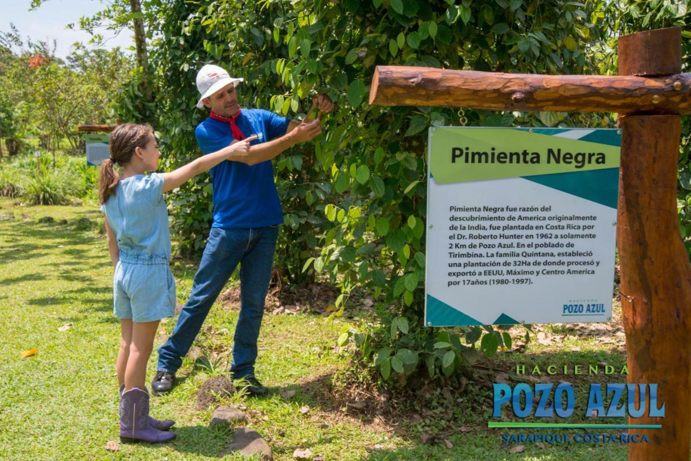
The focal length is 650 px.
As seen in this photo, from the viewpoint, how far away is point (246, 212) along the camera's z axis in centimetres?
398

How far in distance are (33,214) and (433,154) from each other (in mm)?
11583

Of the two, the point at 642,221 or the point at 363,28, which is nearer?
the point at 642,221

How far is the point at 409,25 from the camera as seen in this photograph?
332 cm

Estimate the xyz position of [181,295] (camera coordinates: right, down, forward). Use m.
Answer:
(-1.62, 0.64, 6.39)

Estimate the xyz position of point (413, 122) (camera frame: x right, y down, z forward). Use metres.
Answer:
(0.34, -0.53, 3.18)

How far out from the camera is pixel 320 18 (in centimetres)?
349

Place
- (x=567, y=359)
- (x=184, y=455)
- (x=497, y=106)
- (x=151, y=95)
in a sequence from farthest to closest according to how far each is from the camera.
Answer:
(x=151, y=95) > (x=567, y=359) > (x=184, y=455) > (x=497, y=106)

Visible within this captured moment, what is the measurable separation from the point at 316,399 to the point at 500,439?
1149 mm

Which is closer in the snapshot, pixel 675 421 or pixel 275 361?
pixel 675 421

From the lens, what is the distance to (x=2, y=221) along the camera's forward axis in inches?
455

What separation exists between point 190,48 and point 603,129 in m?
5.35

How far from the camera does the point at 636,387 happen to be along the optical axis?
260 cm

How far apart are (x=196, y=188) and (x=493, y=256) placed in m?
5.39

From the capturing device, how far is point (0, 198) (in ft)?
46.5

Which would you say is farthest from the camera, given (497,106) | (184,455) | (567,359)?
(567,359)

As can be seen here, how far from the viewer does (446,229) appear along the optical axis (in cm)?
249

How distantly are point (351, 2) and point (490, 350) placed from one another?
1929 millimetres

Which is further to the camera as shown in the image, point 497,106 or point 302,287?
point 302,287

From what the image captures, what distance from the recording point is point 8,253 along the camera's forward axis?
8.83 meters

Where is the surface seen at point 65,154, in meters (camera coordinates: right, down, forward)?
(-8.90, -2.41, 20.58)

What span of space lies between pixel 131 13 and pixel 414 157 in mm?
6750

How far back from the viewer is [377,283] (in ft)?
11.7
